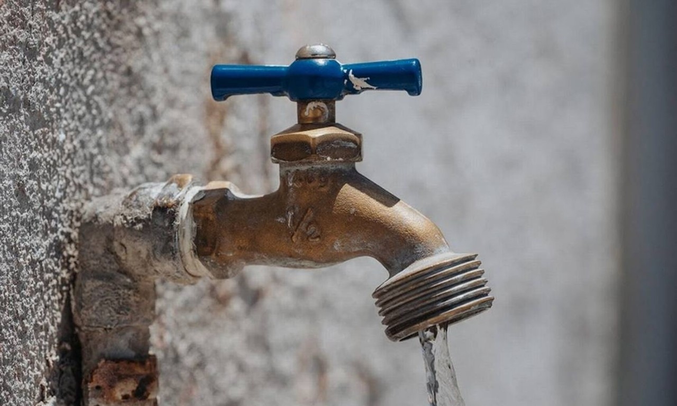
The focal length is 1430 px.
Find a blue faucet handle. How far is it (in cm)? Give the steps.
Position in the image: (314, 77)
Endpoints: (211, 80), (420, 74)
Apparent span = sqrt((420 - 211)^2 + (80 - 74)^2) = 209 px
Physical span ≈ 5.1 cm
Depth = focal length * physical span / apparent span = 1430 * 5.1 / 209 = 34.9 cm
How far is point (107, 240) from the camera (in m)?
0.377
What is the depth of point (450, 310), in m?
0.332
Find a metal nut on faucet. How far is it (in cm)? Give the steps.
Position in the image: (316, 144)
Endpoints: (270, 145), (362, 144)
Apparent span = sqrt((362 - 270)^2 + (145 - 144)^2) = 92 px
Physical span ≈ 2.2 cm
Depth = focal length * physical span / apparent span = 1430 * 2.2 / 92 = 34.2 cm
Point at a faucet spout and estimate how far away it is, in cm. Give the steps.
Position in the image: (340, 236)
Endpoints: (194, 197), (488, 289)
Apparent span = sqrt((488 - 194)^2 + (289 - 197)^2) = 308 px
Physical span ≈ 7.6 cm
Depth = focal length * physical span / apparent span = 1430 * 7.6 / 308 = 35.3 cm
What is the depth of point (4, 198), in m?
0.343
